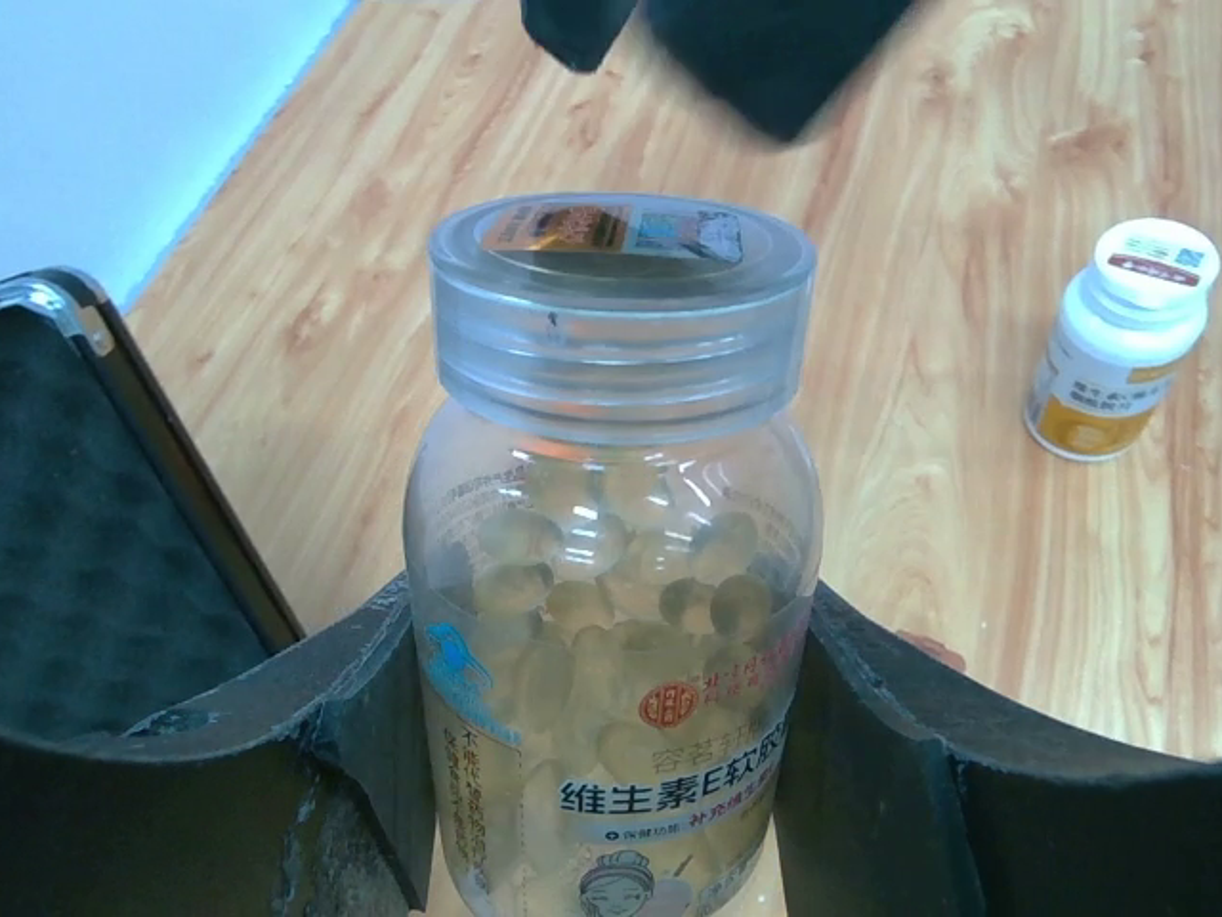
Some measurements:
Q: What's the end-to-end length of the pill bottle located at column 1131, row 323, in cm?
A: 10.8cm
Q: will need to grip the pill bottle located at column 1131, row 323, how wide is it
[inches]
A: 1.9in
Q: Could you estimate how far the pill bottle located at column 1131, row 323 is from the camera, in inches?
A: 11.9in
